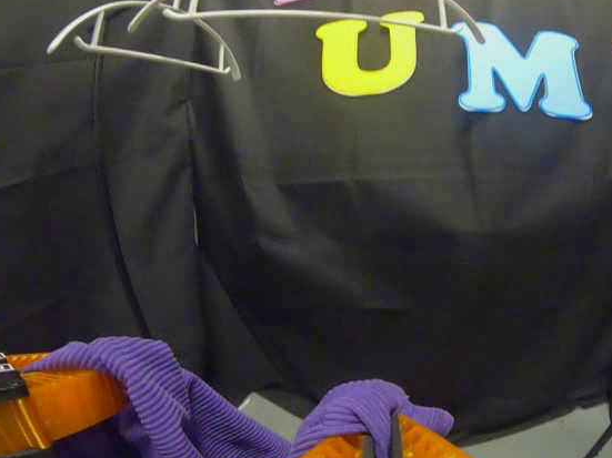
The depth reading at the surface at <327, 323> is ninety-three centimetres.
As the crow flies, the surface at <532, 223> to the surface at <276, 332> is seventy-seven centimetres.
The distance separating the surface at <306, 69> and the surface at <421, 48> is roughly thirty centimetres.
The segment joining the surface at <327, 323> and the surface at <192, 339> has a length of forty-eight centimetres.
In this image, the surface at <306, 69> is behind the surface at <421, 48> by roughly thirteen centimetres.
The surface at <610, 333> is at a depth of seventy-two centimetres.
